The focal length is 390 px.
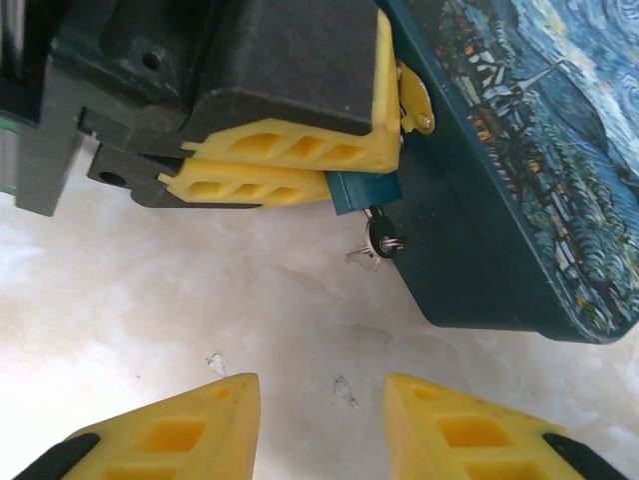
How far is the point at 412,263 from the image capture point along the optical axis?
16.1 cm

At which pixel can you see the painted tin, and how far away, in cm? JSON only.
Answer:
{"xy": [499, 180], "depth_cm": 10.6}

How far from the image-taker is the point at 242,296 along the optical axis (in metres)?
0.156

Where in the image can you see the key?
[383, 240]

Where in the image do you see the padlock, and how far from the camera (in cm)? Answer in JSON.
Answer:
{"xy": [365, 190], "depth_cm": 11.6}

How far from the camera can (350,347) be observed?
0.166m

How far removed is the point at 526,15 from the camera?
0.119 meters

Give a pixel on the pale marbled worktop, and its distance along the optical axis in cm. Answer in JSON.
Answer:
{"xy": [150, 300], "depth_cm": 14.7}

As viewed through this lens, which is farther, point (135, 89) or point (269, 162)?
point (269, 162)

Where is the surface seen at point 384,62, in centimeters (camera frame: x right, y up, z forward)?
(1.5, 4.3, 9.3)

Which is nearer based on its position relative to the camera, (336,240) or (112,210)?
(112,210)

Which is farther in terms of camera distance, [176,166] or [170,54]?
[176,166]

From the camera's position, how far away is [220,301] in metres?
0.154

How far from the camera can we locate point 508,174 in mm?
107

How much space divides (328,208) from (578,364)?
0.495ft

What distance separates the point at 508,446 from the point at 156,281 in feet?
0.419

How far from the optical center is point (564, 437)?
0.063 metres

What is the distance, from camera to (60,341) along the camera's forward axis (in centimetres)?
13.7

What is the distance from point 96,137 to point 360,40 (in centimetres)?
5.9

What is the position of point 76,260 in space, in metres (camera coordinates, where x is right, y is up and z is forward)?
(-0.089, -0.006, 0.142)

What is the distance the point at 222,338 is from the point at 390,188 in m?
0.086
